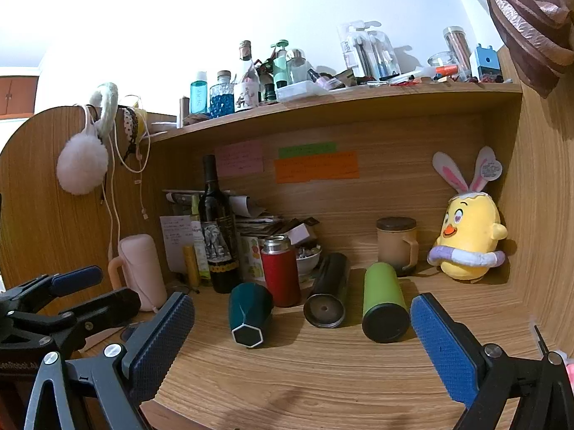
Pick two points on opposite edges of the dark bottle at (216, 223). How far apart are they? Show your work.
Physical size: about 6.8 cm
Edges: (201, 226), (233, 221)
Size in the image = sqrt((233 - 201)^2 + (226 - 221)^2) = 32 px
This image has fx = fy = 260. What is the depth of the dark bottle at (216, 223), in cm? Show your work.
Depth = focal length * physical size / size in the image = 260 * 6.8 / 32 = 55.2 cm
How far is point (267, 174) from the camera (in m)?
0.657
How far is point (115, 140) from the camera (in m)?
0.419
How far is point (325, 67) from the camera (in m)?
0.563
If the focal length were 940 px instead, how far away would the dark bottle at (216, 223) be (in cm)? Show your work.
Depth = focal length * physical size / size in the image = 940 * 6.8 / 32 = 199.8 cm
